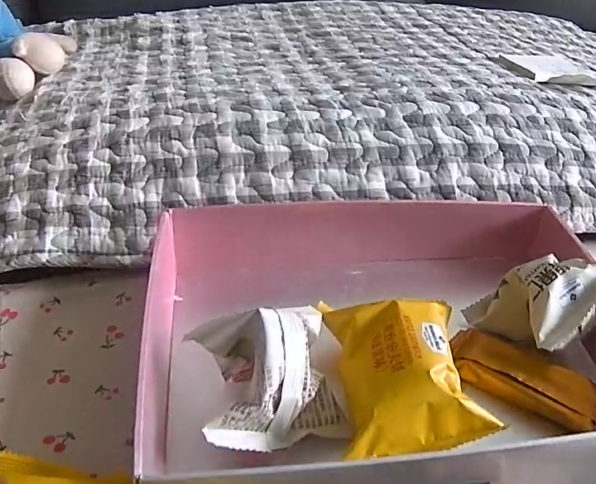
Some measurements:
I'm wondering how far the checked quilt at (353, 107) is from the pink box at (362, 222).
Approx. 4.8 inches
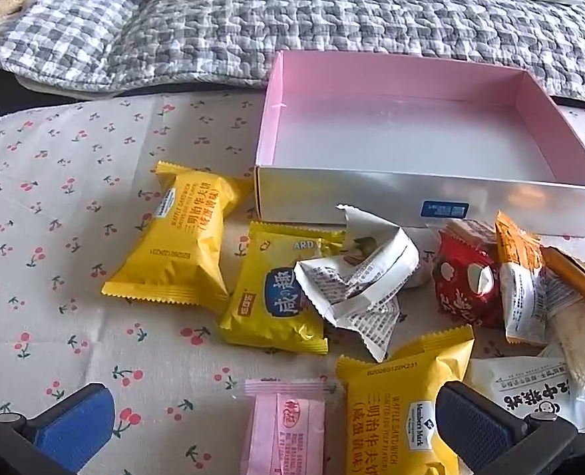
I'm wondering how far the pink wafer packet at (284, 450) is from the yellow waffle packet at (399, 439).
Approx. 2.0 inches
